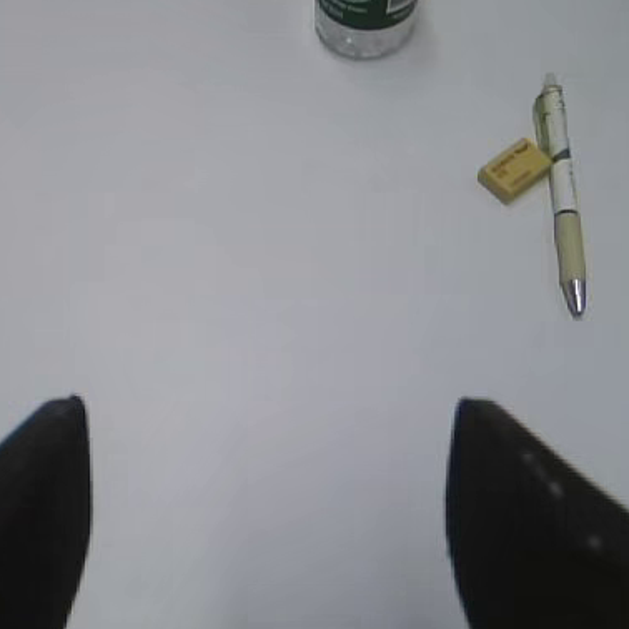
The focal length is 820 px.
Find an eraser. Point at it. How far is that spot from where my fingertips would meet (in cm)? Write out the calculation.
Where the fingertips would meet: at (263, 455), depth ≈ 12.0 cm
Eraser: at (523, 163), depth ≈ 42.1 cm
Ahead = object depth - fingertip depth = 42.1 - 12.0 = 30.1 cm
Right of the fingertips ≈ 13.9 cm
Down from the fingertips ≈ -7.1 cm
Straight-line distance = √(ahead² + right² + down²) = √(30.1² + 13.9² + (-7.1)²) = 33.9 cm
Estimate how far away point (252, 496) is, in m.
0.35
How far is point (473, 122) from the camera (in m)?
0.45
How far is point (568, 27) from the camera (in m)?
0.48
